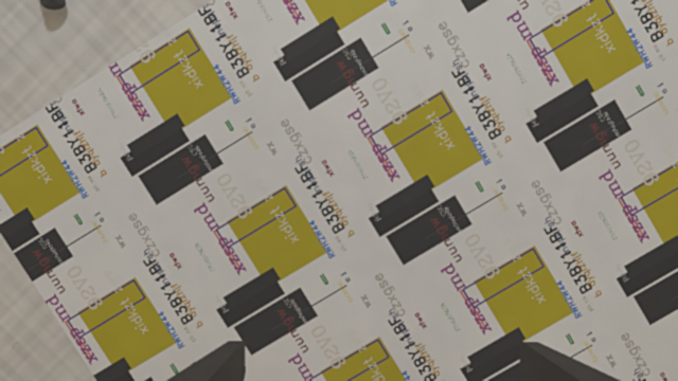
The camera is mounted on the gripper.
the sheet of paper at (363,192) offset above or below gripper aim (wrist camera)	Up: 1.7 in.
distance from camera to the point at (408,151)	5.9 in.
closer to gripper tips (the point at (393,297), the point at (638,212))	The point at (393,297).
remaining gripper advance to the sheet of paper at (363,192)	1.3 in.
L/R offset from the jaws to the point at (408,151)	Right: 0.4 in.
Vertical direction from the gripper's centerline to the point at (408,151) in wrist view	Up.
